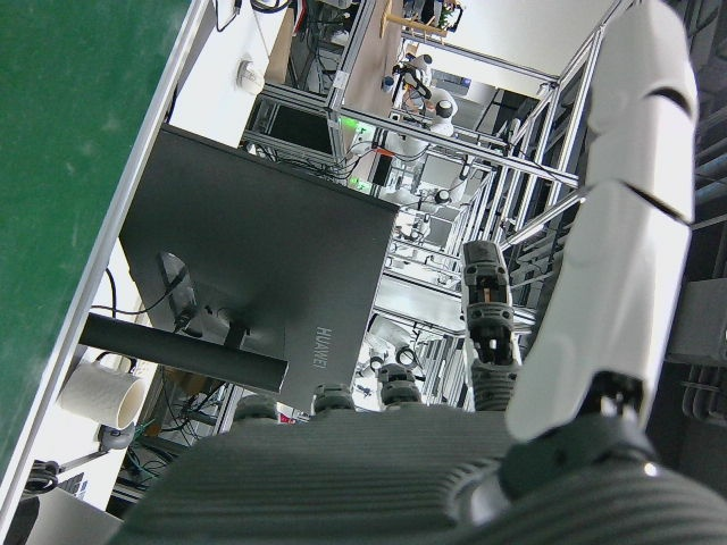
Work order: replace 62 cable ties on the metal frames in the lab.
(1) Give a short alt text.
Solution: Tilted wrist-camera view of a robot hand in a robotics lab.
(2) Camera distance of the dark flat monitor at column 262, row 285 in cm? No need to be exact. Leave out the unit.
Solution: 61
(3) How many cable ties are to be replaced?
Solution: 62 cable ties
(4) Q: distance between the spot at pixel column 675, row 195 and the dark flat monitor at column 262, row 285 in cm? No need to be exact. Leave out the unit.
Solution: 56
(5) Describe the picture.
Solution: A robotic hand with a white thumb and grey fingers is seen close up, with a black Huawei monitor, a green surface and several white robot arms on metal frames beyond it.
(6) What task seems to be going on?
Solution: No clear task; the robot hand is empty
(7) How far does the camera sit from the spot at pixel column 675, row 195 in cm? No need to be exact. Leave out the unit.
Solution: 8
